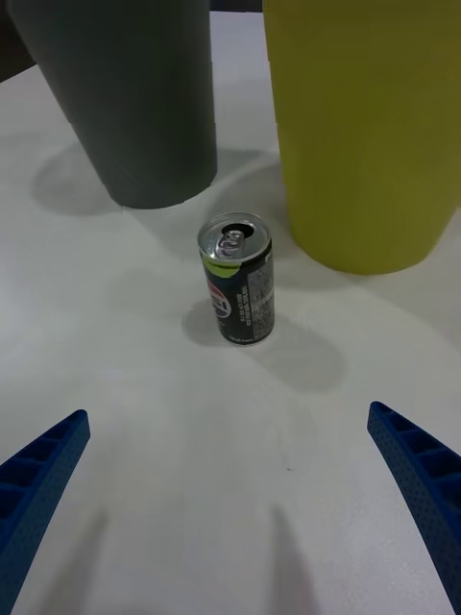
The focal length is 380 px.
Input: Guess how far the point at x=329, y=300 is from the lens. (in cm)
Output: Somewhere near 35.0 centimeters.
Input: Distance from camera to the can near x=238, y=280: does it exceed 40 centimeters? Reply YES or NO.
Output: NO.
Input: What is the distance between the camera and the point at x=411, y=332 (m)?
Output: Estimated at 0.317 meters.
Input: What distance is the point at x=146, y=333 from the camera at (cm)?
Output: Approximately 34.9 centimeters.
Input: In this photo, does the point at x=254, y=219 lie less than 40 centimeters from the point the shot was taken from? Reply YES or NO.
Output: YES.
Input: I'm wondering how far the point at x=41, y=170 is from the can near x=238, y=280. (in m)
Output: 0.470 meters
